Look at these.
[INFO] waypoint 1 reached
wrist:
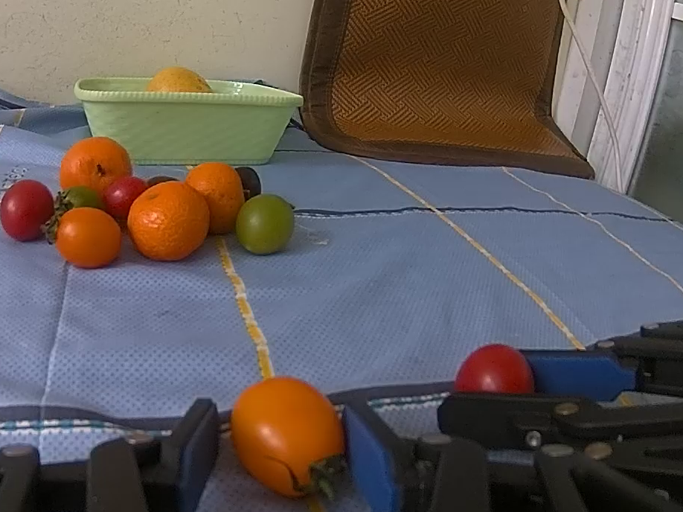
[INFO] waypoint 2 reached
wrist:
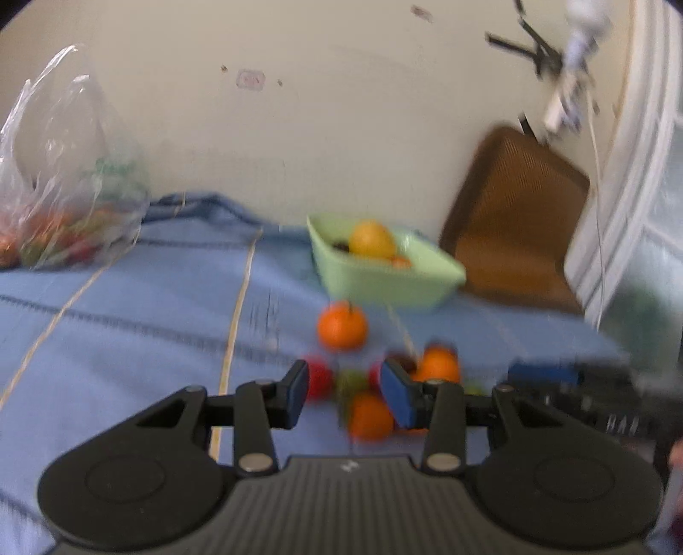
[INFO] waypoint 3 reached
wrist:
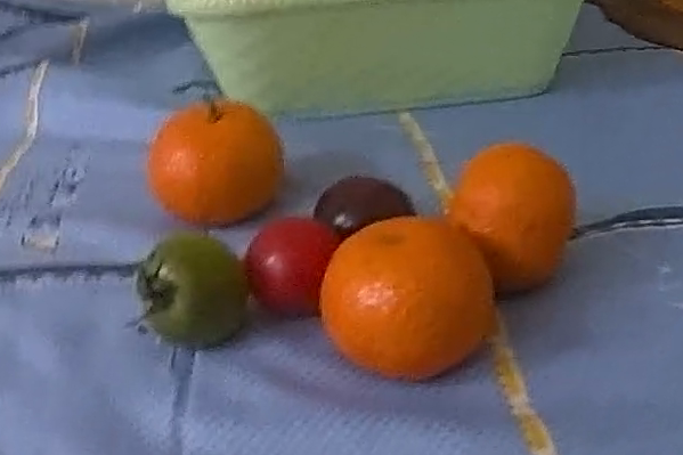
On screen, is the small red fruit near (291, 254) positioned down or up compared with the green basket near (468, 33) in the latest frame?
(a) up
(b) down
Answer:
b
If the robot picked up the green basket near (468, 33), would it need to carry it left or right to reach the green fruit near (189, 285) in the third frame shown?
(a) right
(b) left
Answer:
b
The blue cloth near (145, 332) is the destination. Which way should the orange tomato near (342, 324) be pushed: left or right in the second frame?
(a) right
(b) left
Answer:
b
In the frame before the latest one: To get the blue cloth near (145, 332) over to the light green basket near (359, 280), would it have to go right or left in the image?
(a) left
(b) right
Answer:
b
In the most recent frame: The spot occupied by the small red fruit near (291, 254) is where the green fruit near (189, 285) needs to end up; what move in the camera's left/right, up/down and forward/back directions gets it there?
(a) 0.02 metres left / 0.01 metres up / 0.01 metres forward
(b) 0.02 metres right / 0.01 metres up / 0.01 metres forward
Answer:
b
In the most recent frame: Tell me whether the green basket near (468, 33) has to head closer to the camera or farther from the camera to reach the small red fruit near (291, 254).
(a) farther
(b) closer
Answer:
b
